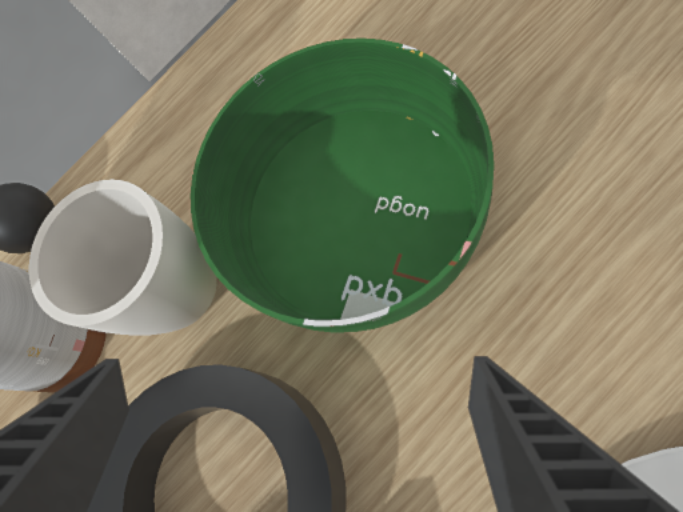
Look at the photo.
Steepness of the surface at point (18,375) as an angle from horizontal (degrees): 90
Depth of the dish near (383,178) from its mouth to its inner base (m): 0.045
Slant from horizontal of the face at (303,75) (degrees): 87
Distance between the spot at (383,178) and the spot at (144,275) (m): 0.122
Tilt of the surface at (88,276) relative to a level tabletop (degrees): 85
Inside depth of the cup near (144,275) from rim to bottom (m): 0.063
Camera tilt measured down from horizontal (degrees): 68
